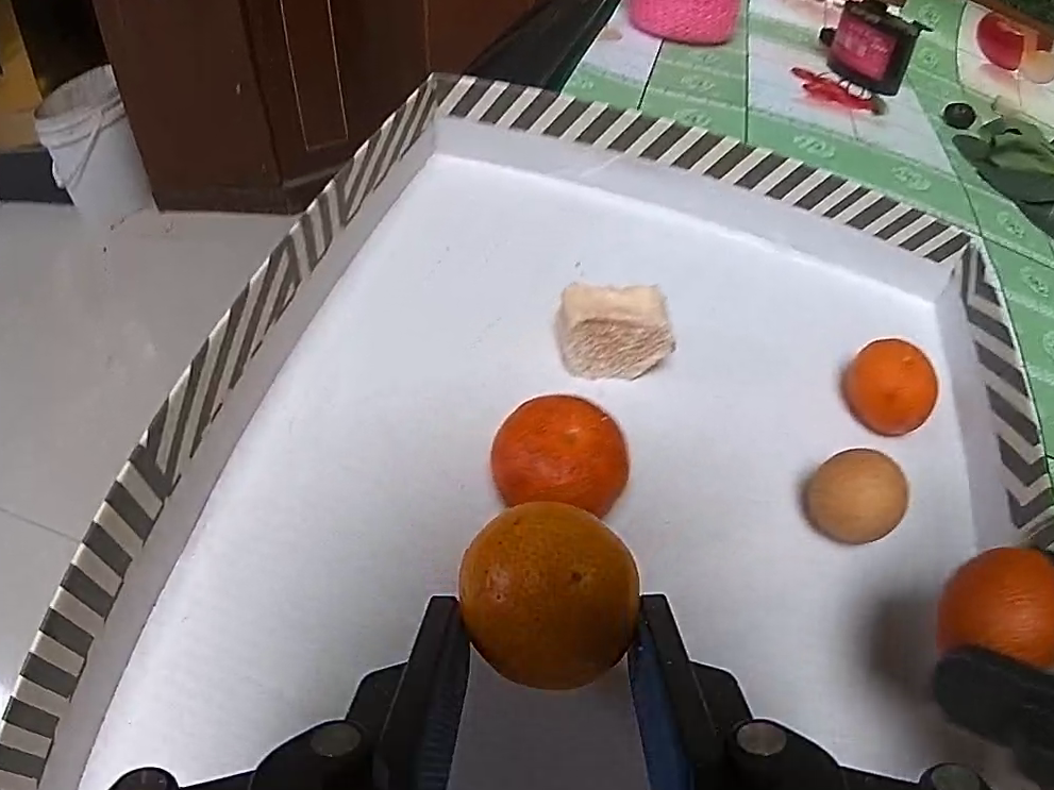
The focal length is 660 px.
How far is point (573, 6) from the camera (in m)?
0.393
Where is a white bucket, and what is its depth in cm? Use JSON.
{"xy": [84, 130], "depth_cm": 118.8}
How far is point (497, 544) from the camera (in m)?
0.109
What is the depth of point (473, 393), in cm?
18.3
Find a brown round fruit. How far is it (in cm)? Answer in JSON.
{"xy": [551, 591], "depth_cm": 10.3}
